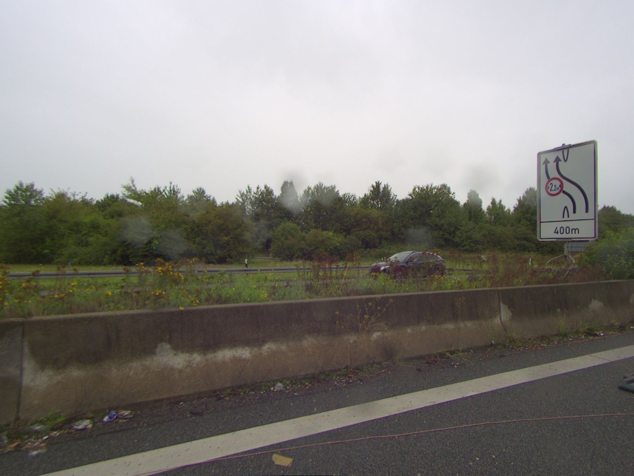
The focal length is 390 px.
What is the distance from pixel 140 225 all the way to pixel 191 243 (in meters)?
4.32

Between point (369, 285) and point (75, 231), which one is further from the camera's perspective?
point (75, 231)

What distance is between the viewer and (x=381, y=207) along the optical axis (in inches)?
2640

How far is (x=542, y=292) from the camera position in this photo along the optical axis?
6660mm

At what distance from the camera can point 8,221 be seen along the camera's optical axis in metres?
33.3

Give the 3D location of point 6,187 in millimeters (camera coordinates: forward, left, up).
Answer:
(34340, 27913, 4388)

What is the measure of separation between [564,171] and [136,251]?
30.3 meters

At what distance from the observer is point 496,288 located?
241 inches

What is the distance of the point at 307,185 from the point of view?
2574 inches

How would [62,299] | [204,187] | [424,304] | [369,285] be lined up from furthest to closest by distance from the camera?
[204,187] > [369,285] > [424,304] > [62,299]

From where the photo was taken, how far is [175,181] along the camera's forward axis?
248 feet

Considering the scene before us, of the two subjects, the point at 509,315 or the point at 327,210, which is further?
the point at 327,210

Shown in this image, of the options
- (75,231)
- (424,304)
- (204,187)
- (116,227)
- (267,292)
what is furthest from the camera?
(204,187)

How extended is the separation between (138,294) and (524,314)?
570 centimetres

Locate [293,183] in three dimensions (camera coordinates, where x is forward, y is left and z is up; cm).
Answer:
(6829, 419, 915)

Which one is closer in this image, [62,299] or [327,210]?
[62,299]

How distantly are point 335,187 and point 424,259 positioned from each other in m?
67.6

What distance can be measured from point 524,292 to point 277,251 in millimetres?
37988

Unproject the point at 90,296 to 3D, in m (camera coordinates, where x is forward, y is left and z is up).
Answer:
(4.48, 2.64, -0.66)

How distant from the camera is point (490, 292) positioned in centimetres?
611

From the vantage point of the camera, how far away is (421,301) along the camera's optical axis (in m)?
5.29

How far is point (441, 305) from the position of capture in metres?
5.47

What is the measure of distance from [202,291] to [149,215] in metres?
31.5
